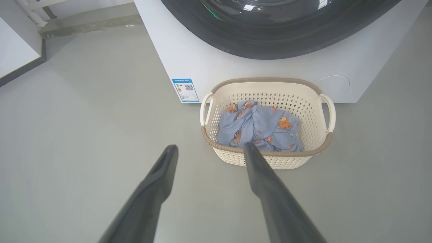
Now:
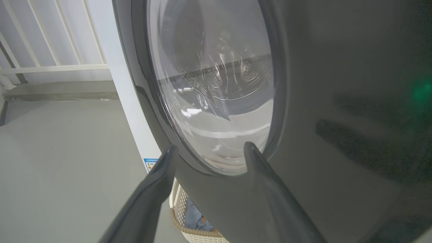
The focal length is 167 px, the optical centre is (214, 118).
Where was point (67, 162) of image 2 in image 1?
[106, 89]
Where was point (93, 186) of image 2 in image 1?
[131, 109]
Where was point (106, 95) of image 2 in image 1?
[130, 19]
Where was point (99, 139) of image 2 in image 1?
[131, 66]
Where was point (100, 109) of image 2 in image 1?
[127, 36]
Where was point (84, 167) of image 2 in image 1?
[122, 93]
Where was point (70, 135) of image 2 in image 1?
[104, 64]
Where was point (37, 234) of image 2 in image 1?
[91, 148]
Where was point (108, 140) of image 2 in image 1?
[139, 67]
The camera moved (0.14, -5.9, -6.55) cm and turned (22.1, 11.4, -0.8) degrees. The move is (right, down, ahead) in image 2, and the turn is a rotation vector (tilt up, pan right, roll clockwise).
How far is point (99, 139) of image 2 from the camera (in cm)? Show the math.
Match in image 1: (131, 66)
Lens distortion: small
Without the rotation = (131, 66) rotated by (-22.1, -11.4, 0.8) degrees = (90, 128)
Disparity in y = 128 - 139 = -11 px
Pixels from centre = 128 - 118 = 10 px
Depth = (focal length · move down - pixels from centre · move ahead) / disparity = (167 · (-5.9) - 10 · (-6.55)) / (-11) = (-985.3 - (-65.5)) / (-11) = -919.8 / (-11) = 83.6 cm
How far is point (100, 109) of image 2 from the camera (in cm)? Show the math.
Match in image 1: (127, 36)
Lens distortion: small
Without the rotation = (127, 36) rotated by (-22.1, -11.4, 0.8) degrees = (93, 100)
Disparity in y = 100 - 109 = -9 px, too small to triangulate
Depth by eye ≈ 107.4 cm
